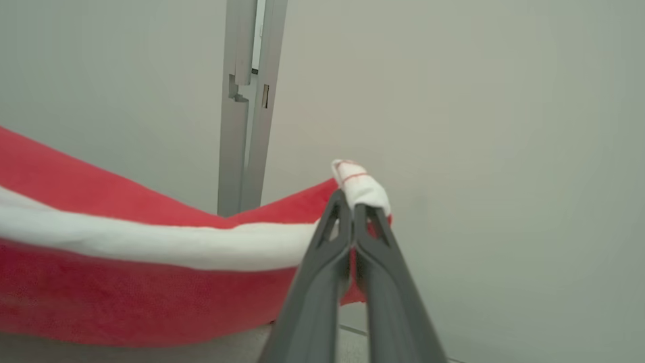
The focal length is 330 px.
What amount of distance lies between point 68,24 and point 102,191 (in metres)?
0.52

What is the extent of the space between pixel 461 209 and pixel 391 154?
13.6 cm

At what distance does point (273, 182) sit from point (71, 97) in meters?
0.36

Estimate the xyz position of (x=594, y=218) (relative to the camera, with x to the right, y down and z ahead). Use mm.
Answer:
(391, 53, 459)

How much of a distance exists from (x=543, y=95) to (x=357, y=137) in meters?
0.25

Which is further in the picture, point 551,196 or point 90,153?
point 90,153

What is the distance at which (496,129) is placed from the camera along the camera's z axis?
0.44m

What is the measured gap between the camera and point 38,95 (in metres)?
0.57

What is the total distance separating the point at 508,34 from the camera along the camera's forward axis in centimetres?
39.4

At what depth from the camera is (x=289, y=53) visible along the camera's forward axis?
1.507ft

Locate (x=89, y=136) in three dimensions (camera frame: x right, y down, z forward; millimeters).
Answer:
(-397, -77, 578)

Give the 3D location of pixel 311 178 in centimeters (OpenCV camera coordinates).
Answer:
(-1.9, -0.5, 52.5)

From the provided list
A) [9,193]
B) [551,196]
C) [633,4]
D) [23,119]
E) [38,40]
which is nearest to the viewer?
[9,193]

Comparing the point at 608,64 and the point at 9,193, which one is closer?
the point at 9,193

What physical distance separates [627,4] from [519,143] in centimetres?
19.8

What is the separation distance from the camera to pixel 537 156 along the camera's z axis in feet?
1.46

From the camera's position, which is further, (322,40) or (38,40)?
(38,40)

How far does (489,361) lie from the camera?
0.59 m

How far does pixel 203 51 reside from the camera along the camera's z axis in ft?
1.58

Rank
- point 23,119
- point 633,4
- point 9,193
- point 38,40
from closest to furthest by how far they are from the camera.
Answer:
point 9,193, point 633,4, point 38,40, point 23,119

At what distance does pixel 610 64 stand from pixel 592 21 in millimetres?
58

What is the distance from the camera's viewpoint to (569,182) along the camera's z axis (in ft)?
1.47

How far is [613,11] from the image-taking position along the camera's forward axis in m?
0.36
